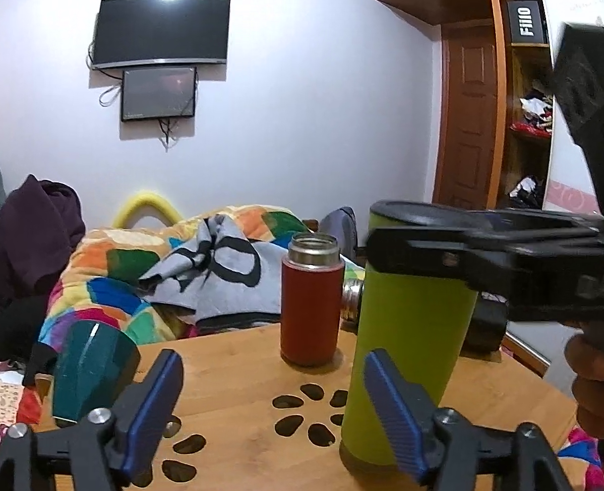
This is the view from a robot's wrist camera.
Question: How far is pixel 466,142 to pixel 299,302? Give it in centimetres.
Answer: Roughly 240.6 centimetres.

Question: distance camera pixel 390,47
Give it in centimetres.
Answer: Roughly 196.2 centimetres.

Question: How far into the scene is pixel 243,309, counting from the camera? Give it in centimetres.
Answer: Roughly 47.3 centimetres.

Question: What's the depth of pixel 466,142 in this frame? Give it in centimetres.
Answer: Roughly 210.3 centimetres.

Question: In terms of distance from the camera, does pixel 372,181 exceed pixel 258,403? (Y/N)
Answer: Y.

